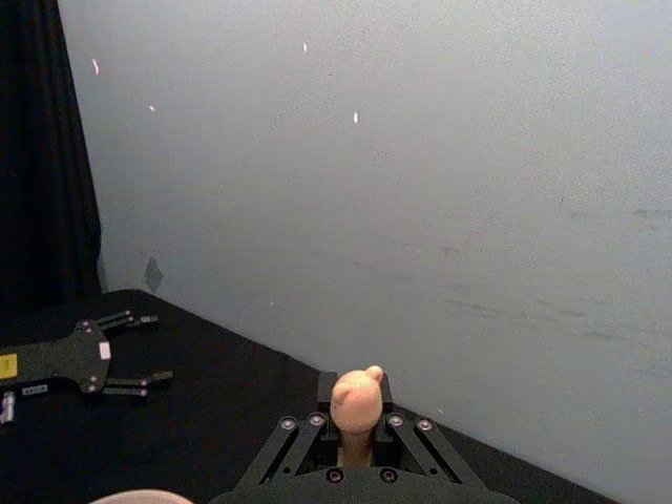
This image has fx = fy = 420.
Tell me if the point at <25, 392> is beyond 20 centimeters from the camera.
Yes
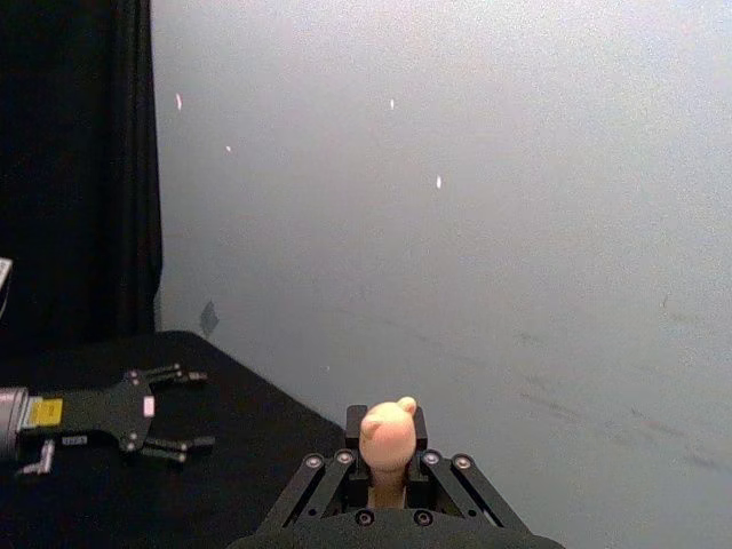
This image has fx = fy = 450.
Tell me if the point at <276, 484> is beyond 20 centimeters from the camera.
Yes
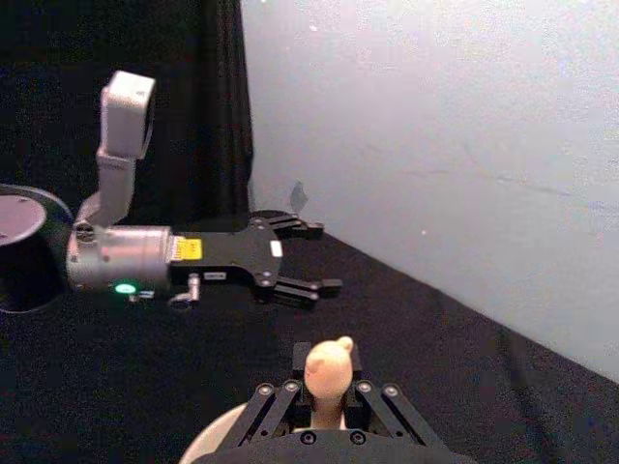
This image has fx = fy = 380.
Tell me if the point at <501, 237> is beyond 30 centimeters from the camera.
Yes
